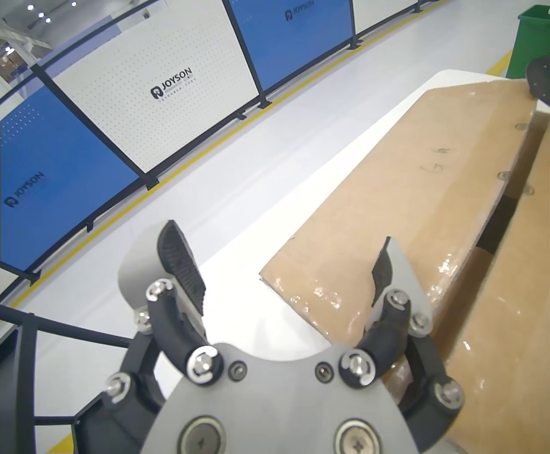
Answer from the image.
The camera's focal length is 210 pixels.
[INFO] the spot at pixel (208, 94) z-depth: 1.9 m.
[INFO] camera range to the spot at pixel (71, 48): 1.3 m.
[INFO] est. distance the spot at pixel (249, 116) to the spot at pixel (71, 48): 1.5 m.
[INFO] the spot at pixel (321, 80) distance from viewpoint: 2.2 m.
